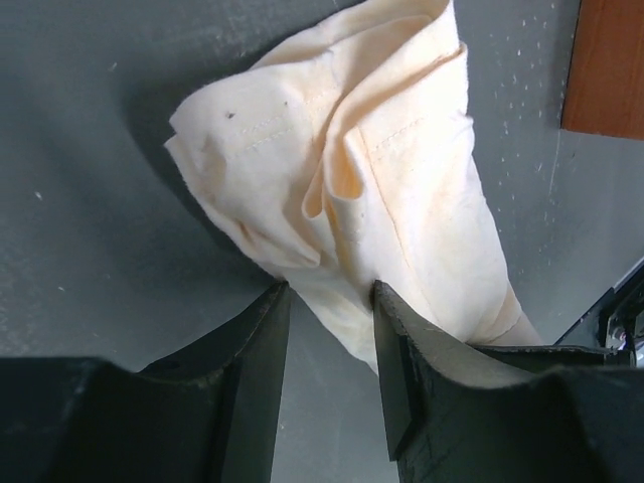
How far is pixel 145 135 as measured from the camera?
11.1cm

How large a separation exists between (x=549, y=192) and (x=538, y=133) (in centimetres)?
4.6

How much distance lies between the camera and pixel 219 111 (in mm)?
108

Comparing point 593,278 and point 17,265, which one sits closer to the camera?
point 17,265

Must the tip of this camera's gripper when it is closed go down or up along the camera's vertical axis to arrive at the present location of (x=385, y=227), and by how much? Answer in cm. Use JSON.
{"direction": "up", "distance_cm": 2.4}

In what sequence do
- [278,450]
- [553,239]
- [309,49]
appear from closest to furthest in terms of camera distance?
[309,49] < [278,450] < [553,239]

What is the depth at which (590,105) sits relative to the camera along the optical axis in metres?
0.205

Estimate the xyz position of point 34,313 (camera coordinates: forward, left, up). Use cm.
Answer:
(11.1, 8.4, -2.0)

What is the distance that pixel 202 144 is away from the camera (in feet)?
0.359

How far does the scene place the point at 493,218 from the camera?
0.711 ft

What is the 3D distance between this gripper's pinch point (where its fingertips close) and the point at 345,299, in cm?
1.3

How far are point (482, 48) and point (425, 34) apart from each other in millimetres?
49

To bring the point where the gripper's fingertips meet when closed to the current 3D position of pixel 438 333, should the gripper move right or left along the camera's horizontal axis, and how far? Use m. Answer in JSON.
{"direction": "right", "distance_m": 0.026}

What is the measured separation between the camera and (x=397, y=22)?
13.5 centimetres

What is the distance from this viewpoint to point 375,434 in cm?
22.9

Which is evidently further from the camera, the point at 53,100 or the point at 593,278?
the point at 593,278

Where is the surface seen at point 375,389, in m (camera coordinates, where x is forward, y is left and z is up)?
(0.214, -0.027, -0.080)

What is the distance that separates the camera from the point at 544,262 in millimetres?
268

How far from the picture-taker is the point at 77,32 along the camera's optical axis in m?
0.095

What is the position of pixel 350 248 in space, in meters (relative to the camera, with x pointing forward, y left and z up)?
(0.132, -0.008, -0.002)

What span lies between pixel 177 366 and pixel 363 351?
4.85 inches

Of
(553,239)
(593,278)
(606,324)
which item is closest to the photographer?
(553,239)

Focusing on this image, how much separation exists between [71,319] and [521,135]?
0.706 ft

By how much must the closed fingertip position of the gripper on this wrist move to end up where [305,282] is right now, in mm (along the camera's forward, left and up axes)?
(-2, 9, 4)

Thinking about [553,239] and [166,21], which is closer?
[166,21]

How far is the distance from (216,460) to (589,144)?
27.6cm
